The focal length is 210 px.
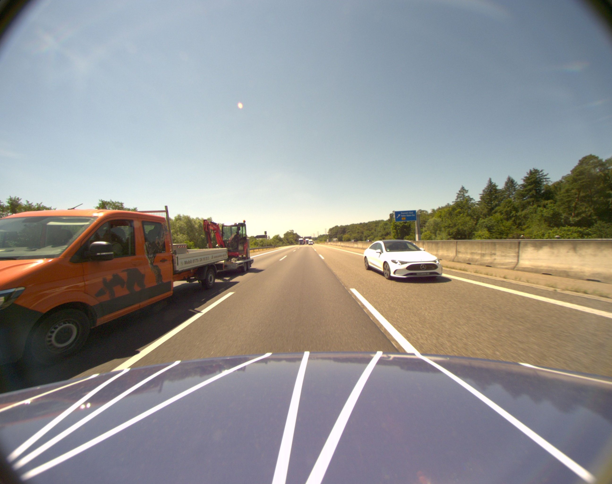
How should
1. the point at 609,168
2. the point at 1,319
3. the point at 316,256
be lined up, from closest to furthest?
the point at 1,319
the point at 316,256
the point at 609,168

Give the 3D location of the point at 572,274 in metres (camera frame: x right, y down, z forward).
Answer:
(8.30, 0.94, 6.71)

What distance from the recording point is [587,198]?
164 feet

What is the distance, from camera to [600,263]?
610cm

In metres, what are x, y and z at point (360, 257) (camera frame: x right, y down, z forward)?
(2.96, 0.72, 12.00)

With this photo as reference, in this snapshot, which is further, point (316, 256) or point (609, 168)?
point (609, 168)

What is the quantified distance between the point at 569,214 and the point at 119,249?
74.8 m

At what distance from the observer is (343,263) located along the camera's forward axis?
15.1 m

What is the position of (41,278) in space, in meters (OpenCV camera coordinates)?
(-3.58, 0.45, 2.89)

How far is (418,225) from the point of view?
5645cm

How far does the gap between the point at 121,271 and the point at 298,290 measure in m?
4.70

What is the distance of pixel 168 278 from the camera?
5.19 meters

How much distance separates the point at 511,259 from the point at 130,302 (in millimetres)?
12632

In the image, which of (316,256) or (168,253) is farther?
(316,256)

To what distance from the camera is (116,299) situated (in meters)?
3.79

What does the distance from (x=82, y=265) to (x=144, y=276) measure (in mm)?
1216

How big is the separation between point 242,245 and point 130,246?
22.2ft

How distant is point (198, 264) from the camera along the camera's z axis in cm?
659

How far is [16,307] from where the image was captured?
8.68ft

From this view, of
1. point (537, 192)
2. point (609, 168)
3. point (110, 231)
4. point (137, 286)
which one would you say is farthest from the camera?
point (537, 192)

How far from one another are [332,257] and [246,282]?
13068 millimetres

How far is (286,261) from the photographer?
18204 millimetres
